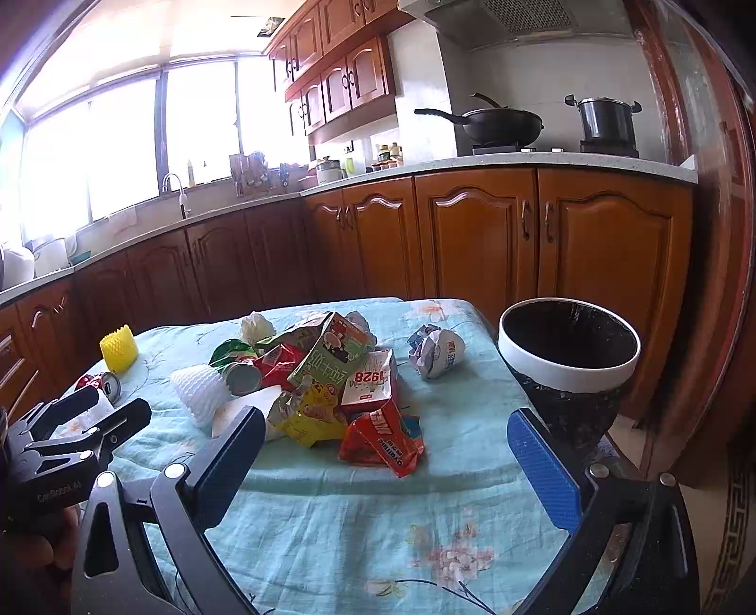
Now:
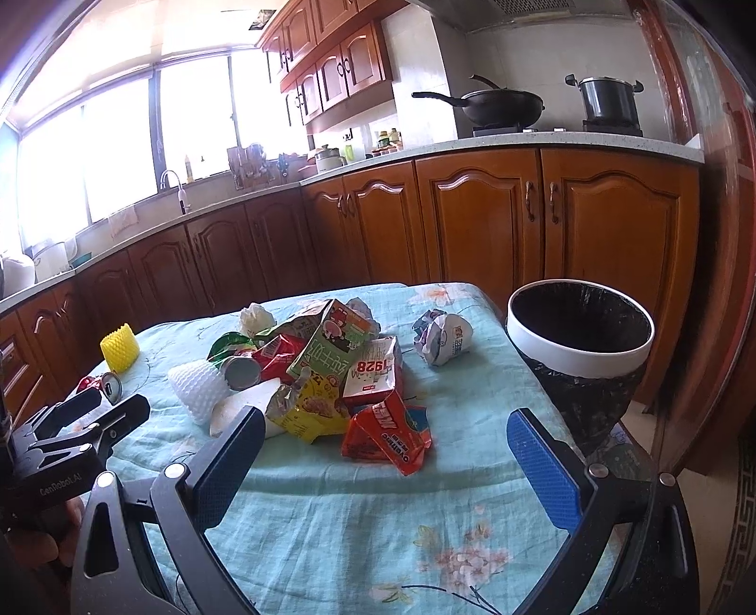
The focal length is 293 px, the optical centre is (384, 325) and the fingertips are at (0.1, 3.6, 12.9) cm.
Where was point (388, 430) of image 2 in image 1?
[384, 435]
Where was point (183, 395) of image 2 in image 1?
[186, 398]
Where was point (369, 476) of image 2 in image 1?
[364, 478]
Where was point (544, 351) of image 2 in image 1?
[532, 366]
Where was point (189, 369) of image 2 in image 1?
[192, 373]
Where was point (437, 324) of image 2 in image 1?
[432, 339]
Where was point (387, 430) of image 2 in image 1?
[383, 435]
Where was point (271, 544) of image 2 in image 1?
[271, 541]
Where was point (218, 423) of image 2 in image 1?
[219, 426]
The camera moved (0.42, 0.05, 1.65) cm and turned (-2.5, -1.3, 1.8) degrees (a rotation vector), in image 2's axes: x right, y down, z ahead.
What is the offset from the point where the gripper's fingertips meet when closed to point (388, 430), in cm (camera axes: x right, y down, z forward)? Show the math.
In image 1: (384, 435)
Lens distortion: small
Corrected for the turn = (384, 435) rotated by (2.5, 1.3, -1.8) degrees = (394, 421)
Disparity in y = 421 − 430 = -9 px, too small to triangulate
Depth by eye ≈ 18.4 cm
Right of the camera ≈ 0.3 cm
Down from the camera ≈ 6.9 cm
Offset = (right, down, depth) − fingertips = (0.3, 6.9, 18.4) − (0.1, 3.6, 12.9) = (0.2, 3.3, 5.5) cm
Between the fingers? no
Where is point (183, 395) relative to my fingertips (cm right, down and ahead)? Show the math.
In image 1: (186, 398)
Lens distortion: too large to triangulate
Depth by eye ≈ 22.7 cm
Right of the camera ≈ -19.3 cm
Down from the camera ≈ 6.7 cm
Offset = (right, down, depth) − fingertips = (-19.3, 6.7, 22.7) − (0.1, 3.6, 12.9) = (-19.4, 3.1, 9.8) cm
Between the fingers? no
